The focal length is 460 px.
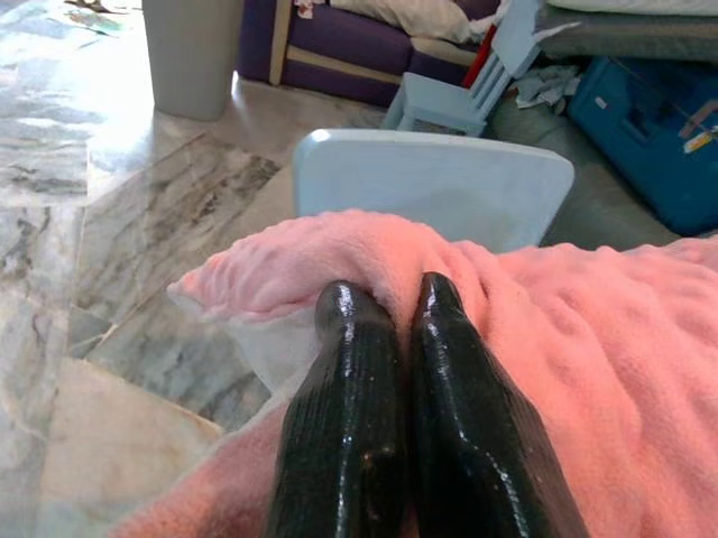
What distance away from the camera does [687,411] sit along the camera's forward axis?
0.099m

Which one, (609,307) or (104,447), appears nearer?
(609,307)

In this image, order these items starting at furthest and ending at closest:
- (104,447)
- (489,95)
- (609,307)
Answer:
(489,95) > (104,447) > (609,307)

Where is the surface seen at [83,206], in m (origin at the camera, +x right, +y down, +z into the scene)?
(-0.696, -0.156, 1.120)

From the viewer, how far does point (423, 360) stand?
72mm

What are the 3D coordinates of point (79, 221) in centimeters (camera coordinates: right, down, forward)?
(-68.6, -11.6, 108.6)

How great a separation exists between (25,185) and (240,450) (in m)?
1.340

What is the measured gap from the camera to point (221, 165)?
1387 millimetres

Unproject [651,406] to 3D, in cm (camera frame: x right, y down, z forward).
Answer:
(6.3, 3.0, 10.0)

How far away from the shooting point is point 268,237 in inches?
5.92

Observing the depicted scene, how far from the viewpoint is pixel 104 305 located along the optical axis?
95.3 centimetres

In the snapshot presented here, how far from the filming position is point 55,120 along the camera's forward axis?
1.323m

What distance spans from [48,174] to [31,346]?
21.06 inches

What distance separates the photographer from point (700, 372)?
0.349 ft

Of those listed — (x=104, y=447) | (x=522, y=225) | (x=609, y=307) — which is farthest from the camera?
(x=104, y=447)

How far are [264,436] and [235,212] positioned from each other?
123.9 centimetres

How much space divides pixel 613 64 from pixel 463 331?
4.292ft

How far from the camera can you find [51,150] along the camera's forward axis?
1.227 metres

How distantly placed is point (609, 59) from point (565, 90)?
16.2 cm

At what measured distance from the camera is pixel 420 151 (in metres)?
0.485

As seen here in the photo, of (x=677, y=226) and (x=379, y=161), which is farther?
(x=677, y=226)

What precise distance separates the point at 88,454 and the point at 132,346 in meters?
0.214

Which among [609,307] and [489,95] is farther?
[489,95]
